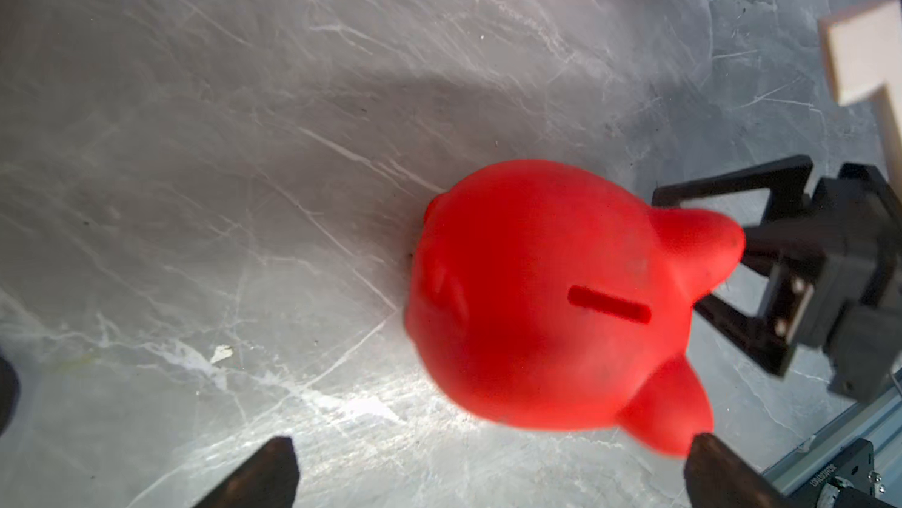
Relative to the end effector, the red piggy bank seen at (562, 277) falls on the right.
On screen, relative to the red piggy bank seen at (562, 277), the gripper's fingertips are lower.
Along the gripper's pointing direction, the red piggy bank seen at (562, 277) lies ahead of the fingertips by 41mm.
